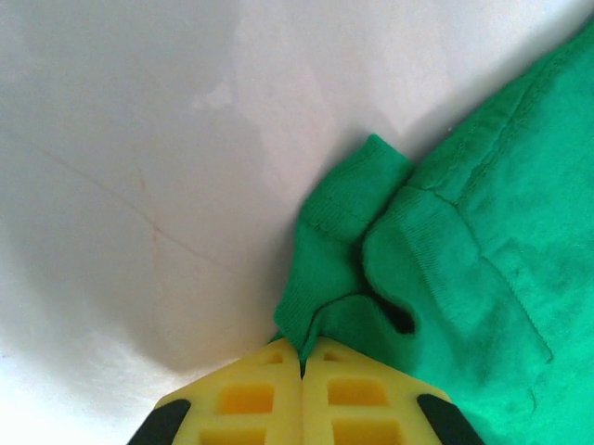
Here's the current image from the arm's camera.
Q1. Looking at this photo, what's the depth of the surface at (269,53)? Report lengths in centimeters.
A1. 6.4

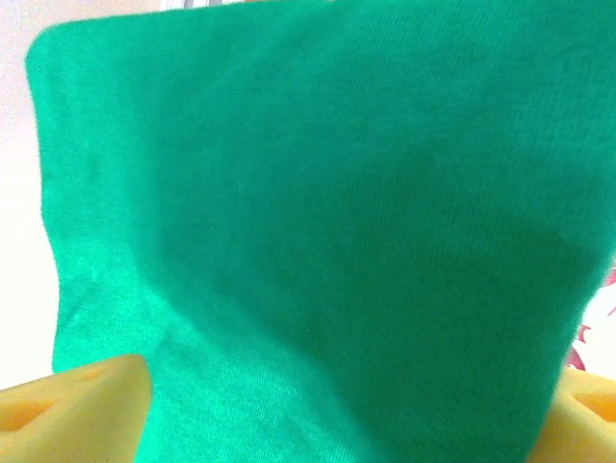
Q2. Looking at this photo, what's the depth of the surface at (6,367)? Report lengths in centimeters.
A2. 21.3

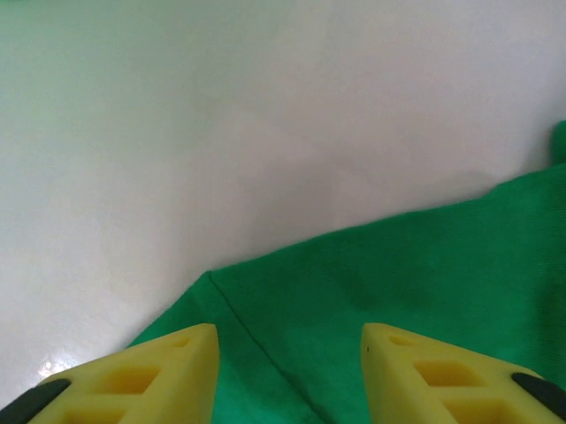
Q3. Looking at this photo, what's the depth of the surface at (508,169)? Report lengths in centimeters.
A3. 10.4

